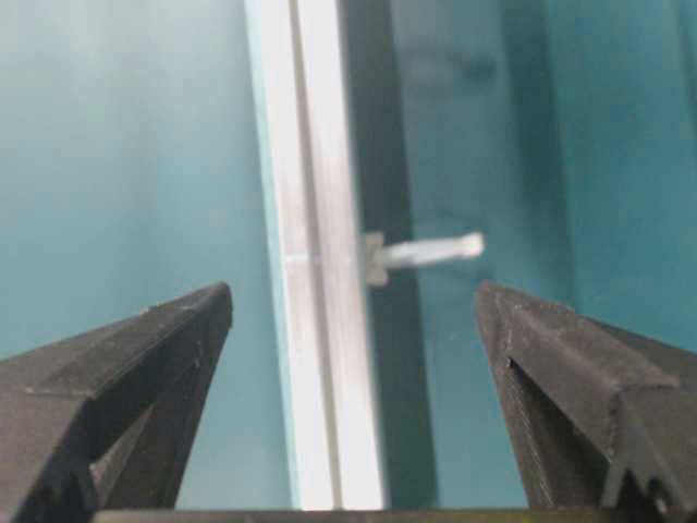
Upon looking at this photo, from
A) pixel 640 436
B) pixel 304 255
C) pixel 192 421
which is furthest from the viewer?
pixel 304 255

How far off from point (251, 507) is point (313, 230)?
0.417ft

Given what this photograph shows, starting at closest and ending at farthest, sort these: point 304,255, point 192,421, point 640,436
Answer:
point 640,436 < point 192,421 < point 304,255

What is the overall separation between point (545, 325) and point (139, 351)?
6.5 centimetres

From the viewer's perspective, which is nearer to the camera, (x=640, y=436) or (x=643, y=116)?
(x=640, y=436)

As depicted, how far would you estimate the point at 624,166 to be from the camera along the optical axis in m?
0.304

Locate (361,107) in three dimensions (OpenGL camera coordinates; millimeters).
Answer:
(7, 72, -311)

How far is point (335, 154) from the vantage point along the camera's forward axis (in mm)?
273

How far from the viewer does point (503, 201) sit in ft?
1.003

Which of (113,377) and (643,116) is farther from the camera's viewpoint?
(643,116)

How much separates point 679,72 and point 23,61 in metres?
0.290

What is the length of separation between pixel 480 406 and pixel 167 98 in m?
0.193

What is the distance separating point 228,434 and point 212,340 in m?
0.175

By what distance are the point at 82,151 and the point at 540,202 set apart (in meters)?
0.203

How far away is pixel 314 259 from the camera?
261 millimetres

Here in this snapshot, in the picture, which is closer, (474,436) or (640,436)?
(640,436)

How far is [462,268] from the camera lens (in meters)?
0.305

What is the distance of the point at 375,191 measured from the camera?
0.308 metres

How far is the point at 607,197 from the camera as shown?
0.996ft

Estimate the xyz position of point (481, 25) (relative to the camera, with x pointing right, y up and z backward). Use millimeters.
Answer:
(61, 108, -311)

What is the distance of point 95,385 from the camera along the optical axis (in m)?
0.094

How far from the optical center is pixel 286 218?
0.861 feet

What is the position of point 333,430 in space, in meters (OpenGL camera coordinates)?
(-0.004, -0.059, -0.261)
